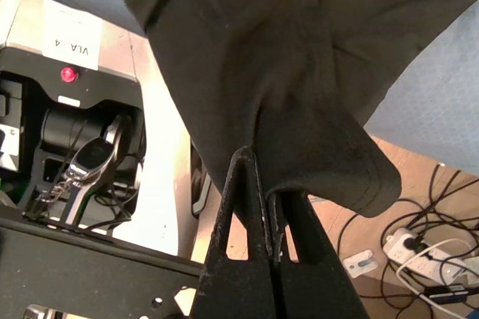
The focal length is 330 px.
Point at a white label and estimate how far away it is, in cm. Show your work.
Pixel: (71, 27)
Edge pixels: (43, 27), (100, 41)
Span in the image = sqrt((100 - 43)^2 + (41 - 27)^2) = 59 px
True span: about 9.9 cm
Distance from the camera = focal length * true span / span in the image = 330 * 9.9 / 59 = 55.4 cm
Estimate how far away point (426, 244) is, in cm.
84.6
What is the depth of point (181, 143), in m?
0.611
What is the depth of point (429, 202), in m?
0.824
